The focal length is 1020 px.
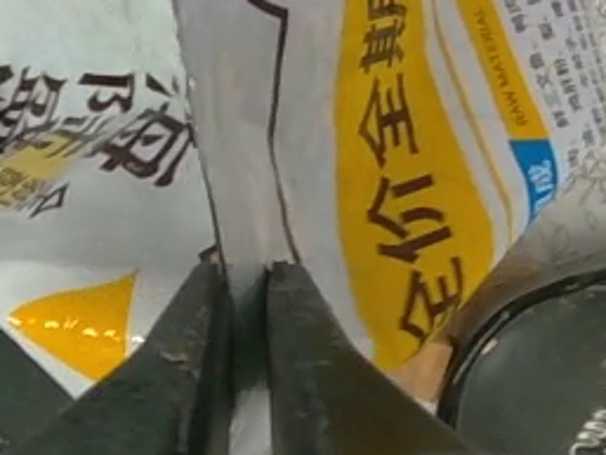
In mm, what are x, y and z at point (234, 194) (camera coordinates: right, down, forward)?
(-9, -4, 133)

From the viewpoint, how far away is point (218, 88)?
132 mm

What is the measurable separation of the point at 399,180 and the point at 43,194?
0.179ft

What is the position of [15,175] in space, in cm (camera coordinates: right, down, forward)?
(-4.5, -0.8, 15.6)

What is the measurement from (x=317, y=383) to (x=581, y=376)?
0.292 metres

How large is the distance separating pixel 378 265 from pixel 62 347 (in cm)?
4.9

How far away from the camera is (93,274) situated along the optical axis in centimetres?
14.8

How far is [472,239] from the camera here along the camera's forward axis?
16.9 centimetres

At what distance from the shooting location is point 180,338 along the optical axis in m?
0.112

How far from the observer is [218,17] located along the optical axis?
5.24 inches

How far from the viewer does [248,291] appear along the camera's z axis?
0.134 m

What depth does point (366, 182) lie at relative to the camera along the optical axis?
0.154 metres

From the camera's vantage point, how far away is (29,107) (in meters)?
0.159

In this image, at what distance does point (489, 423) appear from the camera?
0.370 metres

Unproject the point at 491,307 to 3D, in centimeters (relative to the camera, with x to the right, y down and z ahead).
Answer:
(7.0, 2.9, 38.7)
